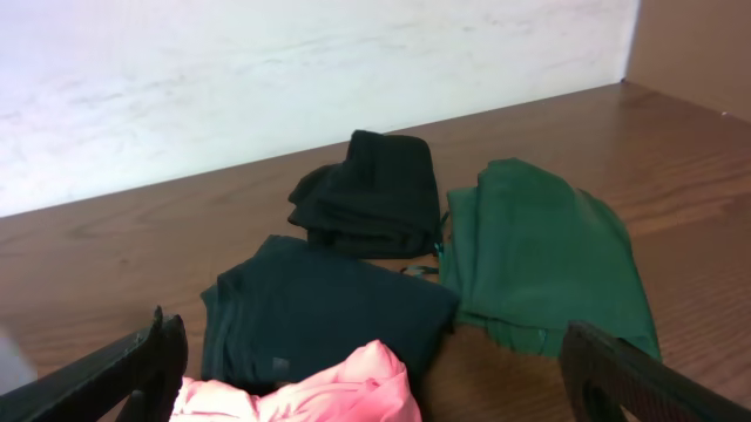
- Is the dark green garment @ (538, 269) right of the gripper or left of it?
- That's right.
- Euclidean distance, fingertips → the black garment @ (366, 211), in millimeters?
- 250 mm away.
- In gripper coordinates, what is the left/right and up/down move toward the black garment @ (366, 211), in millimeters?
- The sideways and vertical offset from the gripper's axis to the black garment @ (366, 211) is 6 mm left and 73 mm down.
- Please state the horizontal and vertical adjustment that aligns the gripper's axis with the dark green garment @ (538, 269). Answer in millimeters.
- It's 114 mm right and 75 mm down in the gripper's frame.
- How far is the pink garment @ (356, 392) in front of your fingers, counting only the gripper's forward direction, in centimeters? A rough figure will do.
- Around 7 cm to go.
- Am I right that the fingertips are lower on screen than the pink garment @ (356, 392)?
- No.
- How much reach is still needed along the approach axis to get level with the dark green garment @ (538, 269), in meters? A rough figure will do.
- 0.15 m.
